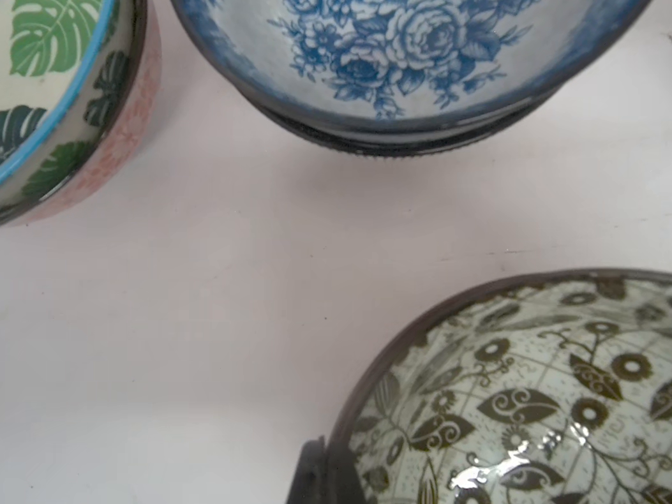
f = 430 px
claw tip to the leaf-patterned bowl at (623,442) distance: 8.3 cm
